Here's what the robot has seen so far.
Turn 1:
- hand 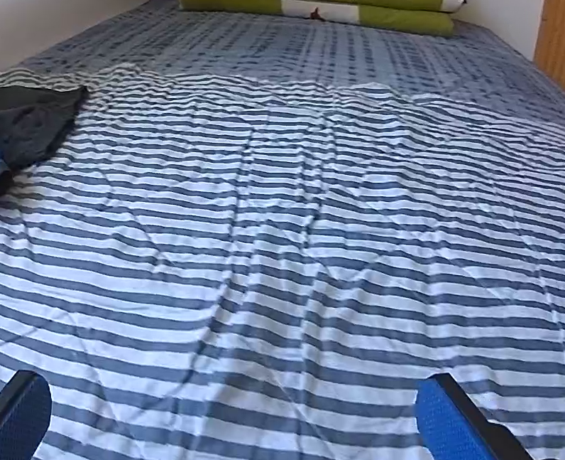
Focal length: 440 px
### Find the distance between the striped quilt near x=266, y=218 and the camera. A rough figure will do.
406 mm

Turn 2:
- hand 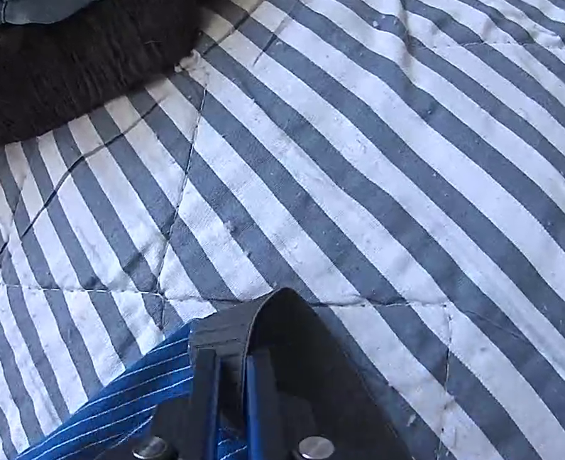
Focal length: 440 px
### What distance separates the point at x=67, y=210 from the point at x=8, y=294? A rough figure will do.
53 mm

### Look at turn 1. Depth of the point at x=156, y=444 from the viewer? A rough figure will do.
231 mm

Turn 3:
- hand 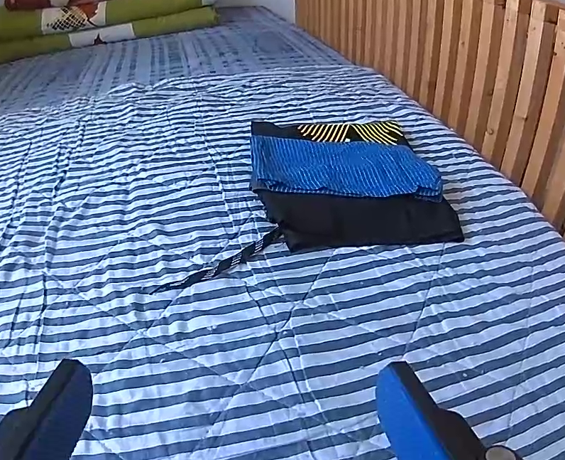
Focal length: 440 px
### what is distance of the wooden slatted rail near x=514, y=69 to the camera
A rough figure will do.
564 mm

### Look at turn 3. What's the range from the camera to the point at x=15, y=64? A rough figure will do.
1289 mm

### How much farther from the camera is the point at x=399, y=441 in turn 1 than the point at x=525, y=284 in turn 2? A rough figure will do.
111 mm

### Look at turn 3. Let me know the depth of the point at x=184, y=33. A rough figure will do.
1406 mm

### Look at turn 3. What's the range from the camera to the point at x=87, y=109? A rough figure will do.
799 mm

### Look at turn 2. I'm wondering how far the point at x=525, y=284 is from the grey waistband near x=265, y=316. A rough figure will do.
88 mm

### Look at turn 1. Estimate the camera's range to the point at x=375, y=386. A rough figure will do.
272 mm

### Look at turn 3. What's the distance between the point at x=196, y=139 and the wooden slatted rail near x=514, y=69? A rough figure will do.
506 mm

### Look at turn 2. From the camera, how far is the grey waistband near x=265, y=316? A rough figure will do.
131 mm

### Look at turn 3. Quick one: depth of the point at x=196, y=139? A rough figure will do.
661 mm

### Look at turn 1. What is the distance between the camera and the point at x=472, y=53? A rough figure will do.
1102 mm

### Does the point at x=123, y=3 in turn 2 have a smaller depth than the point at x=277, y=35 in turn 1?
yes

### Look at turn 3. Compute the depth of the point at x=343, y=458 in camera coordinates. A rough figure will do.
278 mm

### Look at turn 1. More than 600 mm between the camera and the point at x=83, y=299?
no

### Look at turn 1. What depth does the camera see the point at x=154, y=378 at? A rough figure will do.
266 mm

